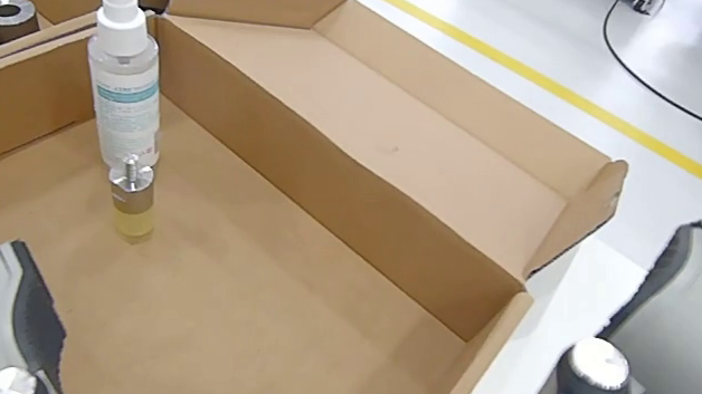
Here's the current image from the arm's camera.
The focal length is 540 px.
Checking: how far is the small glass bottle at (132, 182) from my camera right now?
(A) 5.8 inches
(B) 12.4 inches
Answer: (B) 12.4 inches
